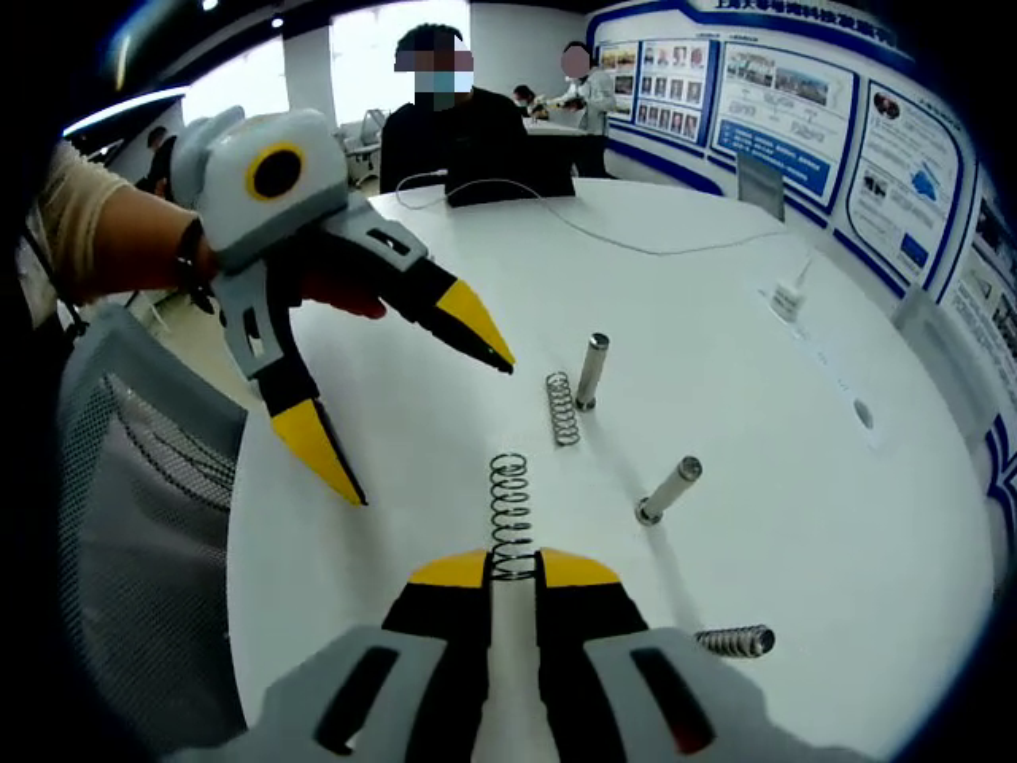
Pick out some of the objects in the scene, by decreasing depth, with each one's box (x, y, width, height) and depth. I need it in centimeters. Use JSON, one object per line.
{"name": "gray mesh chair", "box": [737, 153, 48, 70], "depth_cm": 117.1}
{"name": "black laptop", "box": [445, 135, 133, 72], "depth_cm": 47.0}
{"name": "small white bottle", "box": [771, 258, 41, 65], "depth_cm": 29.4}
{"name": "silver metal pin", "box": [575, 332, 35, 80], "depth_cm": 18.0}
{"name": "silver metal pin", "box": [636, 456, 66, 70], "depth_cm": 16.6}

